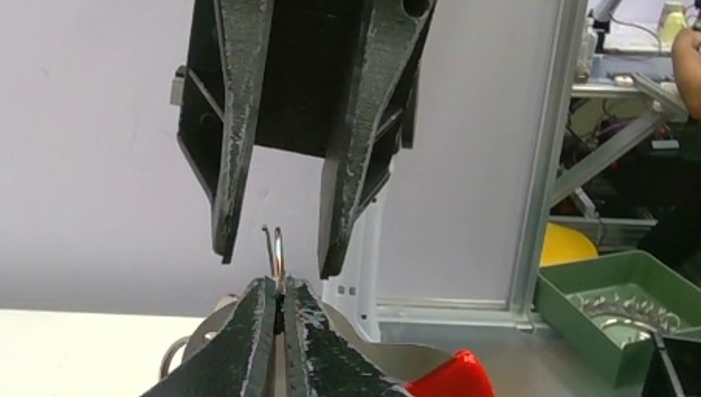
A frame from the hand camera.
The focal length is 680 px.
1. the camera and the point at (666,323) less than 60 cm apart? (Y/N)
N.
2. What's the camera's distance to the point at (11,321)?
About 89.5 cm.
3. How far off is the point at (599,93) from the point at (6,196)?
About 178.0 cm apart.
